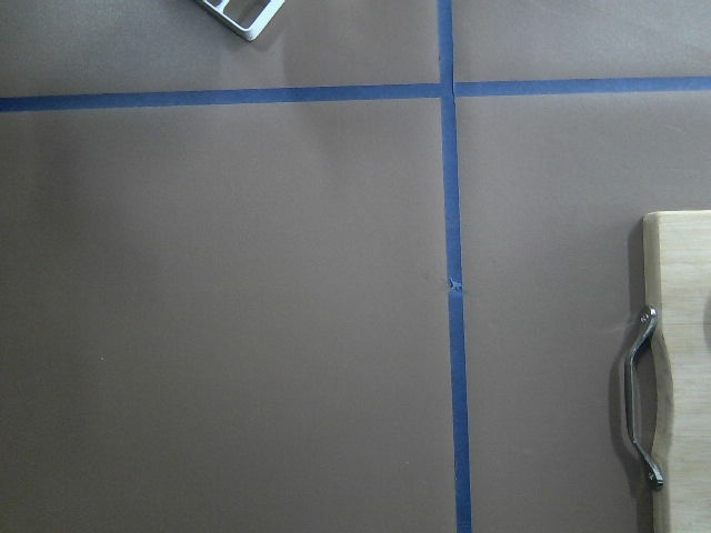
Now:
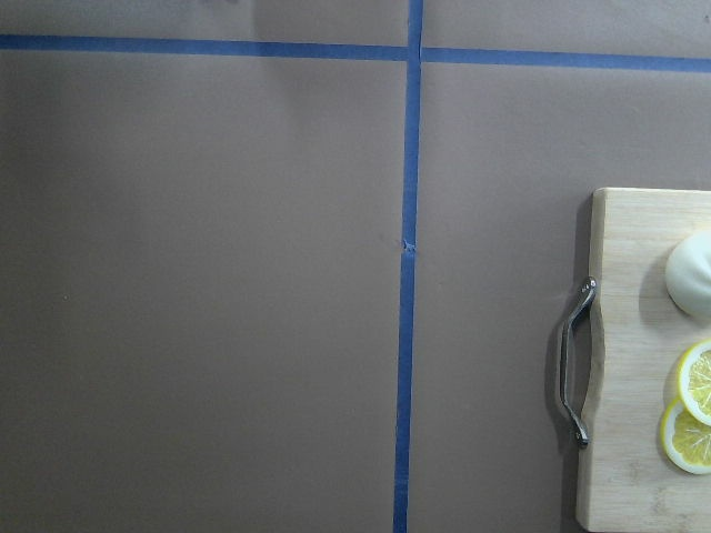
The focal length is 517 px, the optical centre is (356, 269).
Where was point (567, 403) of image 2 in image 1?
[636, 442]
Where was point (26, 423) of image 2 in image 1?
[64, 494]
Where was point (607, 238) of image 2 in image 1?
[663, 264]
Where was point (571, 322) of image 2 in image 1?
[633, 355]
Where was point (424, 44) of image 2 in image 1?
[457, 80]
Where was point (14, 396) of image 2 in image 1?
[52, 466]
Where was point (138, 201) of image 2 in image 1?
[174, 255]
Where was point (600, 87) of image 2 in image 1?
[640, 110]
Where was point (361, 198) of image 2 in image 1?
[403, 238]
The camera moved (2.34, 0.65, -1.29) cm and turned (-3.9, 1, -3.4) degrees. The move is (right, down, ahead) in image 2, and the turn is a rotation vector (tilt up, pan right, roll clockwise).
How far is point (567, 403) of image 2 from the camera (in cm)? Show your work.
In image 1: (636, 442)
Lens distortion: small
Corrected for the turn = (636, 442) rotated by (3.9, -1, 3.4) degrees = (609, 418)
Disparity in x = 609 − 567 = 42 px
Pixels from centre = 609 − 356 = 253 px
Depth = (focal length × move right − pixels from centre × move ahead) / disparity = (517 × 2.34 − 253 × (-1.29)) / 42 = (1209.78 − (-326.37)) / 42 = 1536.15 / 42 = 36.6 cm
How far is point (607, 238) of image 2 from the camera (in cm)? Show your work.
In image 1: (663, 264)
Lens distortion: small
Corrected for the turn = (663, 264) rotated by (3.9, -1, 3.4) degrees = (652, 247)
Disparity in x = 652 − 607 = 45 px
Pixels from centre = 652 − 356 = 296 px
Depth = (focal length × move right − pixels from centre × move ahead) / disparity = (517 × 2.34 − 296 × (-1.29)) / 45 = (1209.78 − (-381.84)) / 45 = 1591.62 / 45 = 35.4 cm
